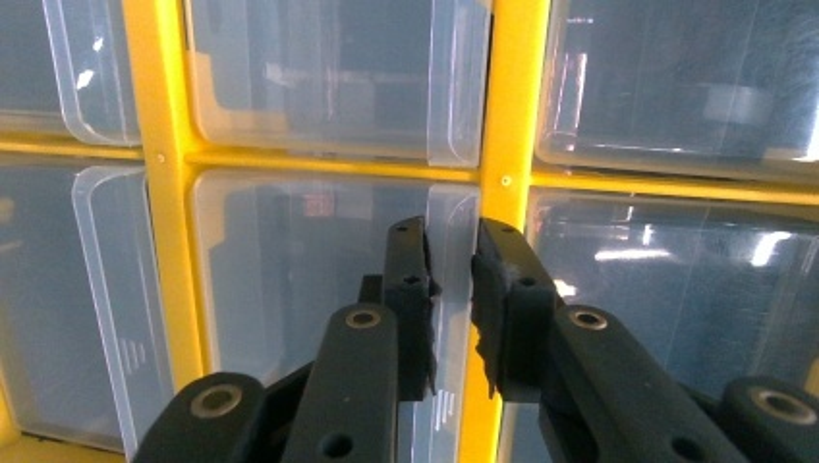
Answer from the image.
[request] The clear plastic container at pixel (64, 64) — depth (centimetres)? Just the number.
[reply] 10.7
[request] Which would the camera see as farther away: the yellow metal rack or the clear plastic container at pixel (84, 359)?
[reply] clear plastic container
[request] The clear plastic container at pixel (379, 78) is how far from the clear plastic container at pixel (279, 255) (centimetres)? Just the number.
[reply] 5.9
